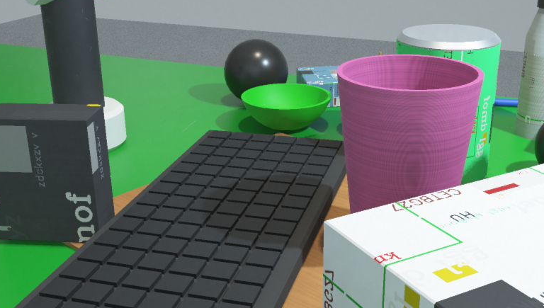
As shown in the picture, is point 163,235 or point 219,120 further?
point 219,120

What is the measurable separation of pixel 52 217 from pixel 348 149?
0.193m

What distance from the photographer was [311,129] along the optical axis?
0.659m

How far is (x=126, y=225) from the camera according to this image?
0.438 m

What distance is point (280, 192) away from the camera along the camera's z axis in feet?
1.576

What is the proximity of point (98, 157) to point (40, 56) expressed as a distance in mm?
570

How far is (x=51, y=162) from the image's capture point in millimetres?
434

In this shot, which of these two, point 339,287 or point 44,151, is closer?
point 339,287

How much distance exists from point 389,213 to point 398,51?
0.226m

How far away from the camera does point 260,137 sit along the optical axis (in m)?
0.584

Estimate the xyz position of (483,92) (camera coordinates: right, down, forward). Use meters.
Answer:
(0.149, -0.043, 0.498)

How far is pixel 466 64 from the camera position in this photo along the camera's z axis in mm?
420

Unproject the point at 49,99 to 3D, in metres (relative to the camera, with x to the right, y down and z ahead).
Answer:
(-0.242, -0.059, 0.765)

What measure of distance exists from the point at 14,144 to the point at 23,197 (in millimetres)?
36

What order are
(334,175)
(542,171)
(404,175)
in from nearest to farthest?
(542,171) → (404,175) → (334,175)

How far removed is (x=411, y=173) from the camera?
0.391 m

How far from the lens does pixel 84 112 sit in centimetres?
43.5
